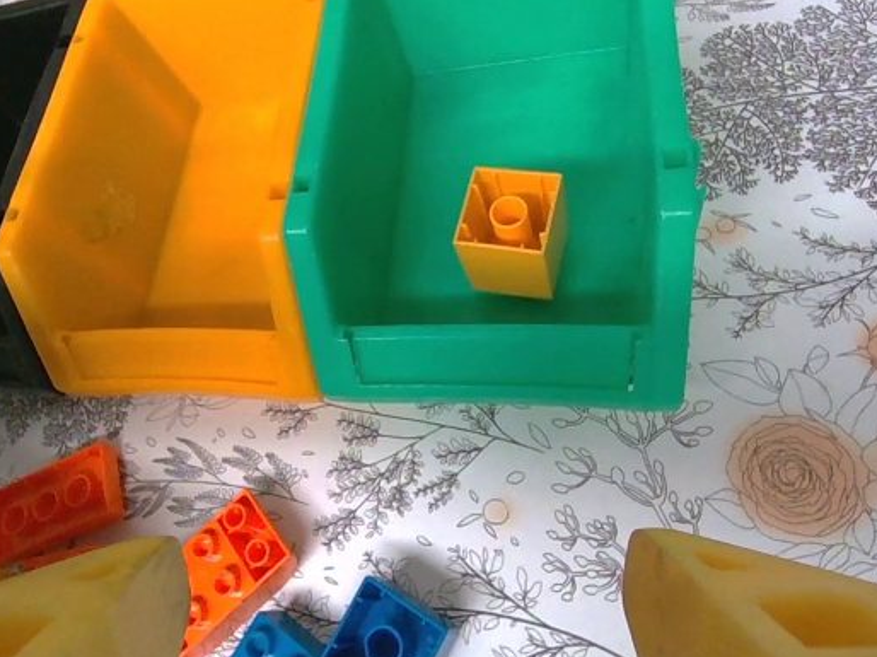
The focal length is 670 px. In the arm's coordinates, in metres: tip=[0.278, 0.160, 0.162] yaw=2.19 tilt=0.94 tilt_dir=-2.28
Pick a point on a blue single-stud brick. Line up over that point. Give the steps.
Blue single-stud brick: at (386, 644)
Where the gripper would land: (544, 603)
Gap right in the picture ≈ -0.049 m
Gap up in the picture ≈ -0.012 m
Picture right, in the arm's axes = (cos(yaw), sin(yaw)) = (cos(2.19), sin(2.19)) = (-0.580, 0.814)
Picture up, in the arm's axes = (-sin(yaw), cos(yaw)) = (-0.814, -0.580)
Move = gap right × picture right + gap up × picture up = -0.049 × (-0.580, 0.814) + (-0.012) × (-0.814, -0.580) = (0.038, -0.033) m
Goal = tip + move = (0.278, 0.160) + (0.038, -0.033) = (0.316, 0.127) m
Length of the move = √(0.038² + (-0.033)²) = 0.050 m
Lined up before moving (within 0.02 m)? 0.050 ≥ 0.02, so no
